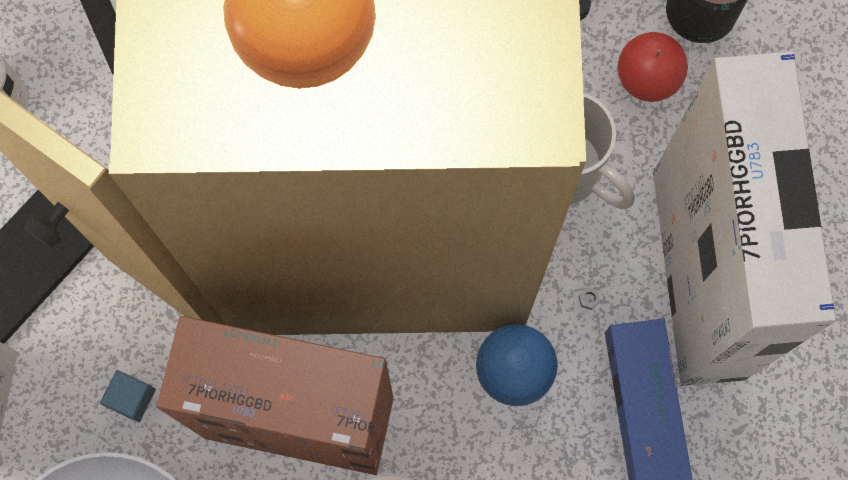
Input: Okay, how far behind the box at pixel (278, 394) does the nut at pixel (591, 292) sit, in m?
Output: 0.231m
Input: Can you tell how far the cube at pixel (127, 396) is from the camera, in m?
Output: 1.158m
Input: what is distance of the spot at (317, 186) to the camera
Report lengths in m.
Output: 0.757m
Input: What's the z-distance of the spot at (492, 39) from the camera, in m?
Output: 0.745m
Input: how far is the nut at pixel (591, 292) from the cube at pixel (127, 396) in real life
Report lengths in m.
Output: 0.395m
